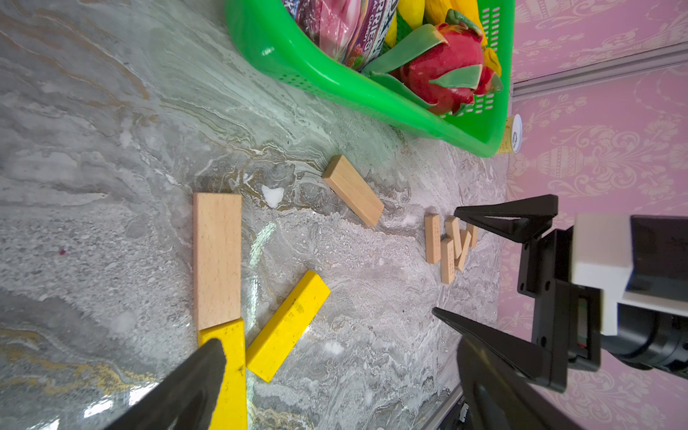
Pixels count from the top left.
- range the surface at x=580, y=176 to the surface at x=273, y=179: 81.1 cm
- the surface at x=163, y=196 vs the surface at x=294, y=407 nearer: the surface at x=163, y=196
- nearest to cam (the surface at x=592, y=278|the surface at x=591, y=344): the surface at x=592, y=278
